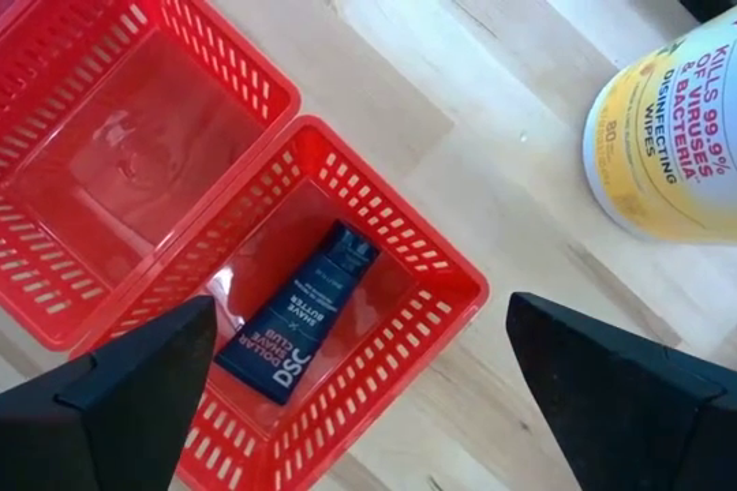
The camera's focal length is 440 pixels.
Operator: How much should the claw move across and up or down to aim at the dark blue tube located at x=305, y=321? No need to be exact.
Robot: 25 mm to the left; 60 mm down
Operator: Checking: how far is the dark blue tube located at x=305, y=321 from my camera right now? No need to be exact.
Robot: 226 mm
